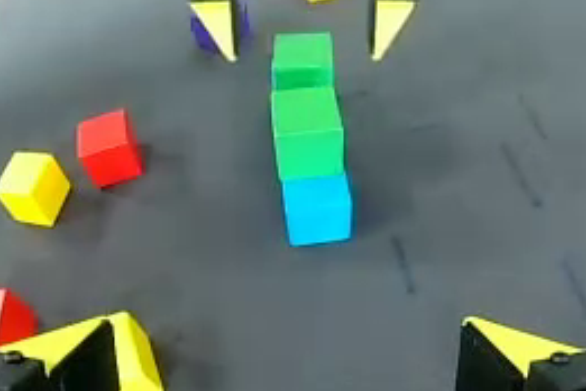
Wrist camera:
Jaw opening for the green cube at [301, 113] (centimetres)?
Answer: approx. 2.9 centimetres
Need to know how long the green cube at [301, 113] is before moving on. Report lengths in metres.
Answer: approx. 0.040 metres
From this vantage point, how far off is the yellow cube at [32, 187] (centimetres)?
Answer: approx. 22.9 centimetres
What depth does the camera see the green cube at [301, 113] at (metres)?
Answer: approx. 0.209 metres
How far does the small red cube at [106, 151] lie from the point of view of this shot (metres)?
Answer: approx. 0.248 metres
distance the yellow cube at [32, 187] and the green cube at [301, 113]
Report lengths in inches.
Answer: approx. 6.0 inches
